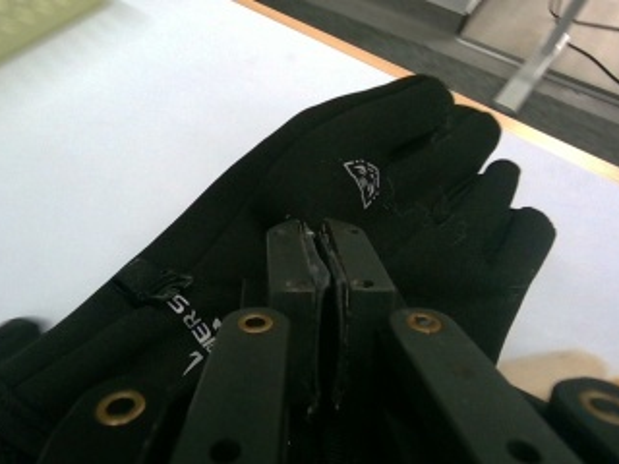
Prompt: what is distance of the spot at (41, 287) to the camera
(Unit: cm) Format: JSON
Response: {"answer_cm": 19.5}

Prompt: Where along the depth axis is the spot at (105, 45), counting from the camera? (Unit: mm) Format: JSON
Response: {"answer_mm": 300}

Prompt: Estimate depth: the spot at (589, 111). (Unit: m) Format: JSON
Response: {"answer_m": 1.278}

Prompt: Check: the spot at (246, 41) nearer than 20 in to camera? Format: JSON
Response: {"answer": true}

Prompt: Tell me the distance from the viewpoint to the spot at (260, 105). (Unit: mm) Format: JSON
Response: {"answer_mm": 280}

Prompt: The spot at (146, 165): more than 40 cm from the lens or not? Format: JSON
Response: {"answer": false}

